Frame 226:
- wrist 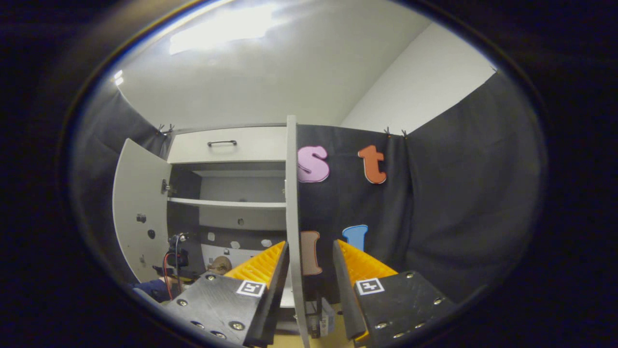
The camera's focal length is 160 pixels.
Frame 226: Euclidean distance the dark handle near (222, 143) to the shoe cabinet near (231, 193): 31.2 cm
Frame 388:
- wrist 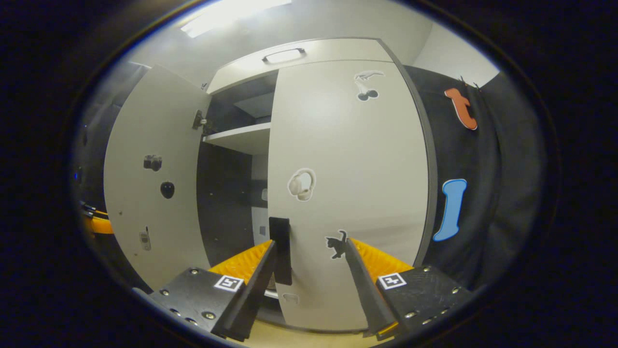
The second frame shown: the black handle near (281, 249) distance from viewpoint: 19.9 cm
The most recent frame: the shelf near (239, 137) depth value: 34.3 cm
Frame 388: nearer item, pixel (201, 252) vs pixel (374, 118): pixel (374, 118)
